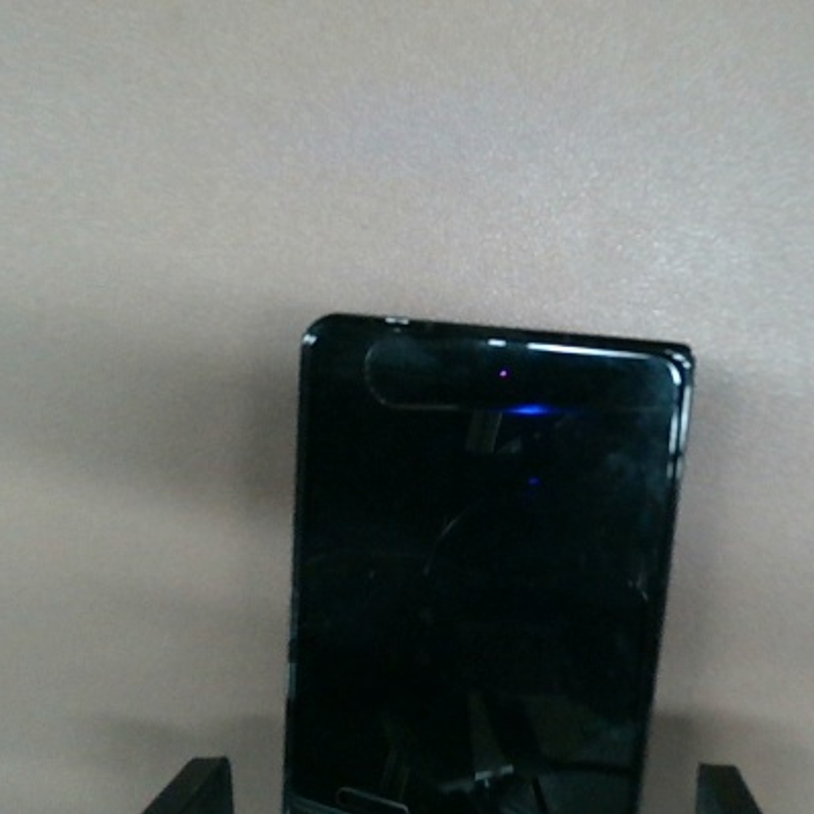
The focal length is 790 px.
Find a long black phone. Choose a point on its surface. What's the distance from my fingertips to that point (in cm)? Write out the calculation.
Where the fingertips would meet: at (471, 780), depth ~ 16.4 cm
Long black phone: at (478, 572), depth ~ 13.8 cm
Forward = object depth - fingertip depth = 13.8 - 16.4 = -2.6 cm
Right of the fingertips ~ 0.3 cm
Down from the fingertips ~ -4.6 cm
Total distance = sqrt(forward**2 + right**2 + down**2) = sqrt((-2.6)**2 + 0.3**2 + (-4.6)**2) = 5.3 cm
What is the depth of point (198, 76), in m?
0.144
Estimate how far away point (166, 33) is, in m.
0.143
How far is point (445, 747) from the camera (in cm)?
14.5
